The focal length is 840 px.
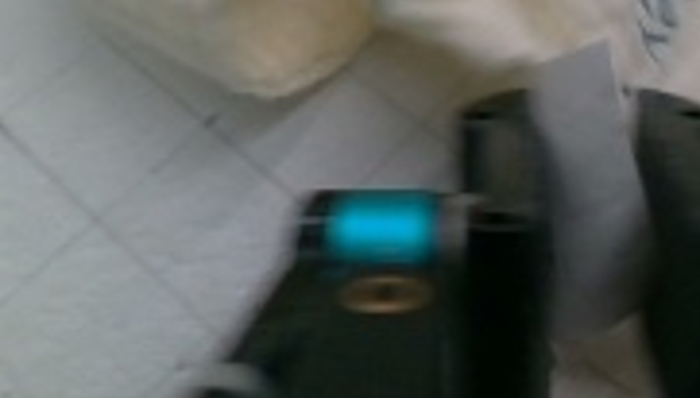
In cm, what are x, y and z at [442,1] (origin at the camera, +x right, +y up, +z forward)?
(1.1, 2.3, 9.5)

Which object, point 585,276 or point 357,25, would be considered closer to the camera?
point 585,276

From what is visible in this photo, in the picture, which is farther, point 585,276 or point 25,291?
point 25,291

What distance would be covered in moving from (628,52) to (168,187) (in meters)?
0.066

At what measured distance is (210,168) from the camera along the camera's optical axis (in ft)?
0.411

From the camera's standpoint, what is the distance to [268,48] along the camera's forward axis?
0.389 ft

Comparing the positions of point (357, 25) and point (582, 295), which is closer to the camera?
point (582, 295)

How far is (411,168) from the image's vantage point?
0.394 feet

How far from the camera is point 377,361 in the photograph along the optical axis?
63 mm

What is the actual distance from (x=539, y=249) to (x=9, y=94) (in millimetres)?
93

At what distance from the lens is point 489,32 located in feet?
0.306

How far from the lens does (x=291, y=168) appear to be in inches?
4.86

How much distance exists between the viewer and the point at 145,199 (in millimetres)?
124

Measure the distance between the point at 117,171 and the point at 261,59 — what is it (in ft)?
0.093

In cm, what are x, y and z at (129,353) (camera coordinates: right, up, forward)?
(-2.7, -1.9, 11.5)

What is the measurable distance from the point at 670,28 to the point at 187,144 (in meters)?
0.070

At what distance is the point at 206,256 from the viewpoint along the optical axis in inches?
4.68

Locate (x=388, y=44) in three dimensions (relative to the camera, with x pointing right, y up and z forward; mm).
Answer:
(6, 23, 123)

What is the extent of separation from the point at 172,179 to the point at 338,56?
2.9 centimetres

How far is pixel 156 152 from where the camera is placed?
0.418 feet

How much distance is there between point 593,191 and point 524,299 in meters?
0.016
